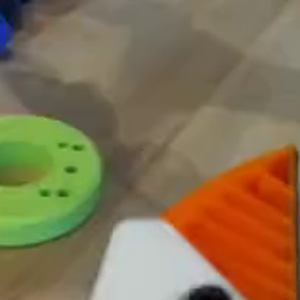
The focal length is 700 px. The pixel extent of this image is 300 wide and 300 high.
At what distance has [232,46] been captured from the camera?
0.540 metres

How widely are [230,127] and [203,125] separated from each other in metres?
0.018

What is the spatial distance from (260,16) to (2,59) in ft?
0.701

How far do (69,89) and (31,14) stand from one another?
0.330 feet

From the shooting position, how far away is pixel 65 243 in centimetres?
37.4

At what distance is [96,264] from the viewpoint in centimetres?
36.5

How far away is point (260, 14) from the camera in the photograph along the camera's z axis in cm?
58.3

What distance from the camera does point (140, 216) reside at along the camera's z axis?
391 millimetres

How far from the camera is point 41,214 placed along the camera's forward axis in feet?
1.187

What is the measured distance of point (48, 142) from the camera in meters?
0.404

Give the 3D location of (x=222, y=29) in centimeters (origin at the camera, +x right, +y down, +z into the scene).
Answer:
(5.8, -9.7, 55.7)

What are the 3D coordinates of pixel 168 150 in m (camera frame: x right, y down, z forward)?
(0.013, 0.000, 0.438)

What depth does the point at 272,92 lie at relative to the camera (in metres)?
0.495

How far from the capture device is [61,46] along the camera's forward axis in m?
0.520

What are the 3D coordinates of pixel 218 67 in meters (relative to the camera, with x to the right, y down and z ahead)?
(0.051, -0.061, 0.514)
